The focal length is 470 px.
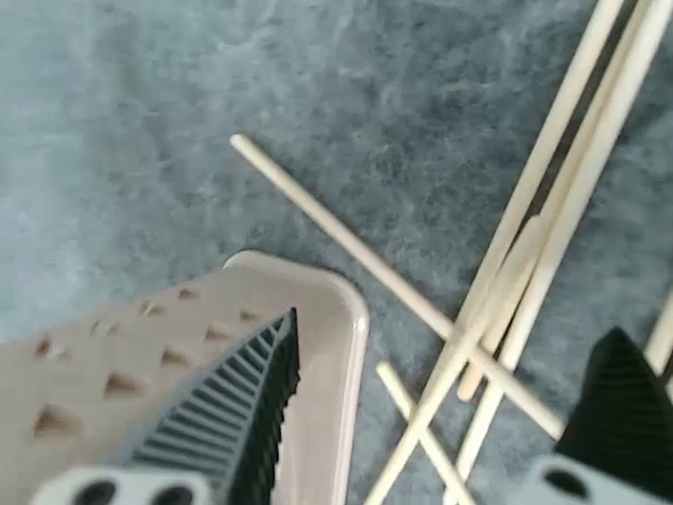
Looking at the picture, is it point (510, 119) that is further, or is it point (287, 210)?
point (287, 210)

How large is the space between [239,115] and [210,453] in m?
0.148

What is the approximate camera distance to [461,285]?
16.9cm

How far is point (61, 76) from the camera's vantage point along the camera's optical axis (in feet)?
0.792

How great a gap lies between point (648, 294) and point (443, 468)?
99mm

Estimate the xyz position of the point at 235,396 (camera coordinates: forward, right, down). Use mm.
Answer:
(96, -20, 28)

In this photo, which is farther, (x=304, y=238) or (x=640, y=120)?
(x=304, y=238)

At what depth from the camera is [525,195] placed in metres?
0.150

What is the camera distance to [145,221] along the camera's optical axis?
0.235m

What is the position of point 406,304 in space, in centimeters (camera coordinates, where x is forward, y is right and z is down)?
(18.0, 2.7, 1.8)

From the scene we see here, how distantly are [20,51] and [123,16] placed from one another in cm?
8.0

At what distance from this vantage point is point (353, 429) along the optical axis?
8.12 inches

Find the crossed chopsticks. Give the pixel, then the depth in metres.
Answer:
(546, 230), 0.153 metres

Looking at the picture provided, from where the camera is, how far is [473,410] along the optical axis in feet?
0.585

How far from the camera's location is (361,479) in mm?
212

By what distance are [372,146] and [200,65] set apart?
0.086 meters

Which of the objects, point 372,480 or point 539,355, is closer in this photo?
point 539,355

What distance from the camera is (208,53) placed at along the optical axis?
0.652 feet
